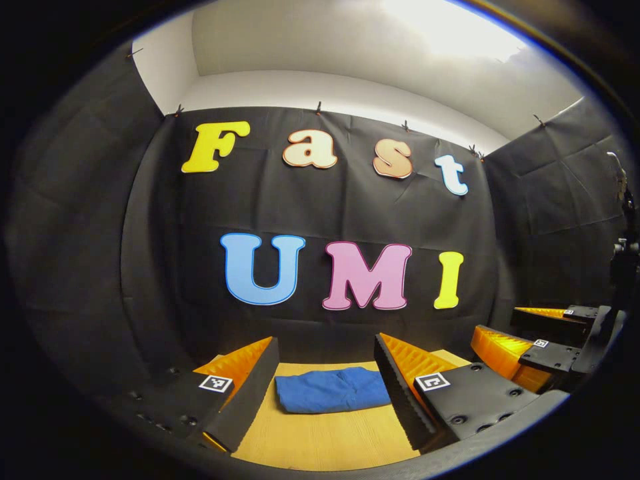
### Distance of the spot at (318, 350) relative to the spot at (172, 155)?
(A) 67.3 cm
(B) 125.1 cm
(B) 125.1 cm

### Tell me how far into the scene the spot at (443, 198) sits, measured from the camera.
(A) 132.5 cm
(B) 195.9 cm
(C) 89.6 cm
(C) 89.6 cm

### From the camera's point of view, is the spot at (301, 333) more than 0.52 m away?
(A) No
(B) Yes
(B) Yes

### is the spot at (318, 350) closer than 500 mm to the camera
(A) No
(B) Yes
(A) No

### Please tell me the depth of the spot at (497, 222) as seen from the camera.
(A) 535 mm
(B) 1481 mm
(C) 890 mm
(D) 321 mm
(C) 890 mm

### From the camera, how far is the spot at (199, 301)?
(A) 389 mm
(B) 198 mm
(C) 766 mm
(C) 766 mm

